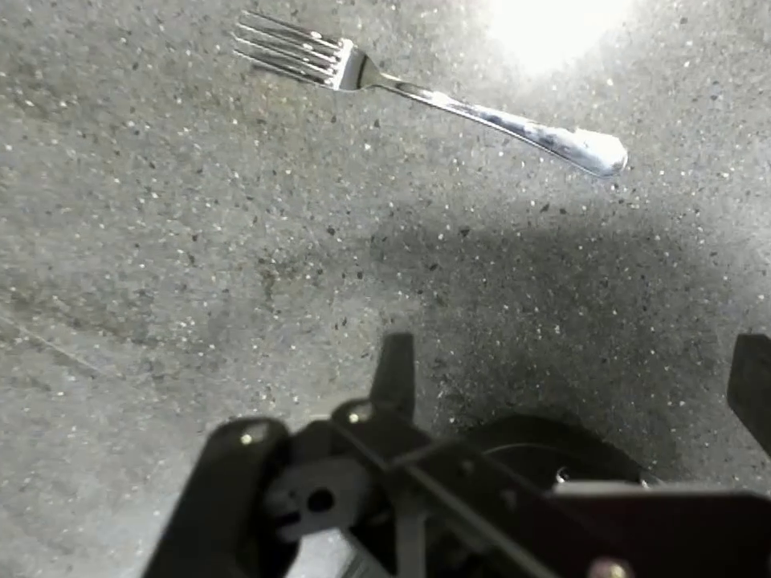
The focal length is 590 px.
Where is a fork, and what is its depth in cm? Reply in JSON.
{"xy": [487, 116], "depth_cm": 29.5}
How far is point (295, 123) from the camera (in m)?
0.30
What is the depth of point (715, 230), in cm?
30.2
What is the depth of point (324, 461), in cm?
11.1
